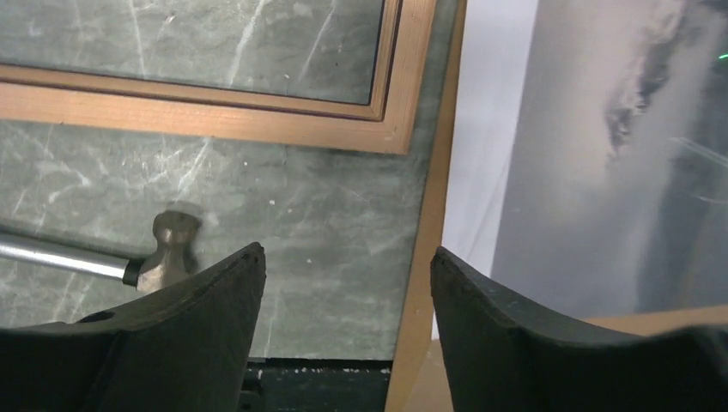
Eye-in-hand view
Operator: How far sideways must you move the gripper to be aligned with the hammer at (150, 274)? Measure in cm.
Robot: 10.7 centimeters to the left, more or less.
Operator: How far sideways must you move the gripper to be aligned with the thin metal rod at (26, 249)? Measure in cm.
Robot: 16.7 centimeters to the left, more or less.
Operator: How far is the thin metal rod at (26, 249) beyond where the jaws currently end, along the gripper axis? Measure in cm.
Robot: I'd say 2.0 centimeters.
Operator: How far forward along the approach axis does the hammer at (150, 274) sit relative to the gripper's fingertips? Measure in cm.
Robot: About 1.5 centimeters along the axis.
